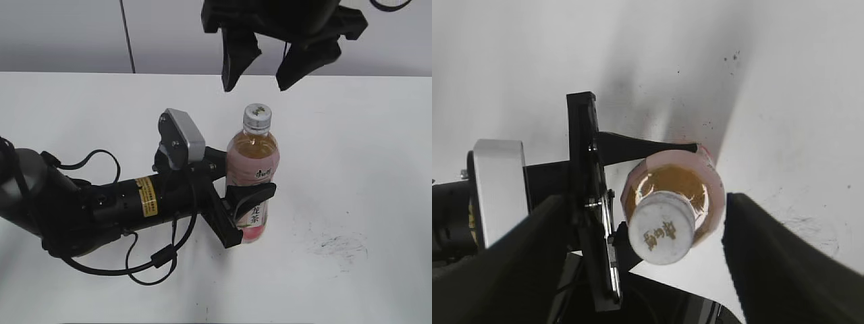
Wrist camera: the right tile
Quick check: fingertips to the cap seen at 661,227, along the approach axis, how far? 0.8 inches
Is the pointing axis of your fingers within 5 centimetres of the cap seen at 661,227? Yes
